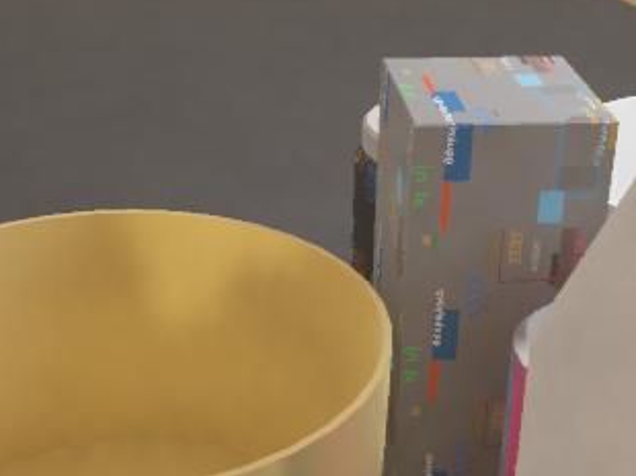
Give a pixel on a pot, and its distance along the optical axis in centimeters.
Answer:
[95, 407], 57.8 centimeters

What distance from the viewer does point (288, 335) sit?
1.775 ft

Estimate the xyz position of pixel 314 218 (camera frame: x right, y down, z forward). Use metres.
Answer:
(-0.002, -0.012, 0.817)

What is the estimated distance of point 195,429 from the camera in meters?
0.584

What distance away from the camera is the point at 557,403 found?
0.287 meters

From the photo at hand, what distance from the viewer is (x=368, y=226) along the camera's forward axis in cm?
64.2

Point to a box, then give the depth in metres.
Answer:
(474,253), 0.489 metres

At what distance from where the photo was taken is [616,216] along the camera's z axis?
28.7 centimetres

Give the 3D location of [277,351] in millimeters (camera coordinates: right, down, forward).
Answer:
(-17, 48, 548)

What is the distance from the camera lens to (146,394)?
0.579 metres

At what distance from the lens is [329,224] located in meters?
0.809

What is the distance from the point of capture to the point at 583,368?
283 millimetres
